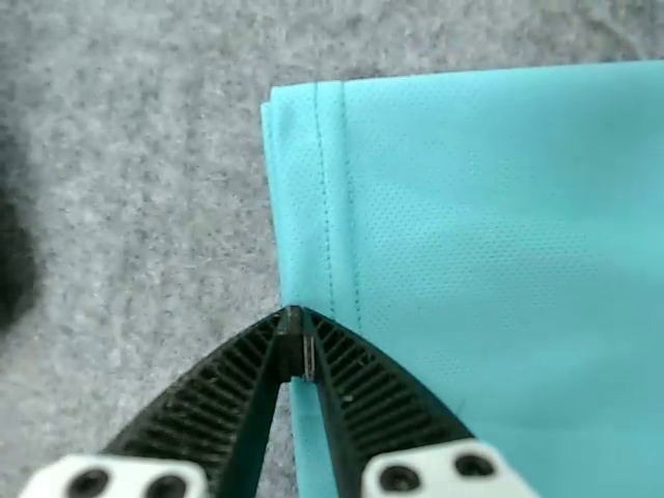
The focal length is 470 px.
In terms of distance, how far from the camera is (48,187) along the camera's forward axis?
0.428 ft

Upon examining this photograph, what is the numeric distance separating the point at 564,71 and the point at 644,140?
26 millimetres

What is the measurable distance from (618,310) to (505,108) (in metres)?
0.058

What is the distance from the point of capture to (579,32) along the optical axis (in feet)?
0.394

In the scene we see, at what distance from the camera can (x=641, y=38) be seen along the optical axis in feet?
0.391

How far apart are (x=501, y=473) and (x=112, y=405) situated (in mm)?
107

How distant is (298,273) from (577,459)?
88mm

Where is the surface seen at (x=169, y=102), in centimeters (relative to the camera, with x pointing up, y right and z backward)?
(3.8, -4.0, -12.6)

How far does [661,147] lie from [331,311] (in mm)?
91

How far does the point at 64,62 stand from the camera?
0.417 ft

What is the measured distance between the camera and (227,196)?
128mm

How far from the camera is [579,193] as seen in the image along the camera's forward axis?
0.118m

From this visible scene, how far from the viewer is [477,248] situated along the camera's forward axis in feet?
0.397

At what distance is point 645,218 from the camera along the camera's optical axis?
11.7cm

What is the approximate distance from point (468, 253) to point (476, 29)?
5.7cm

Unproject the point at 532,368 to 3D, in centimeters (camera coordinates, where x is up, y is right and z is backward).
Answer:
(-3.2, 5.5, -12.2)

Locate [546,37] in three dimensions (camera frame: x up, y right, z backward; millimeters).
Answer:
(52, 58, -121)

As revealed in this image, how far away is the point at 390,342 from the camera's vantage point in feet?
0.408
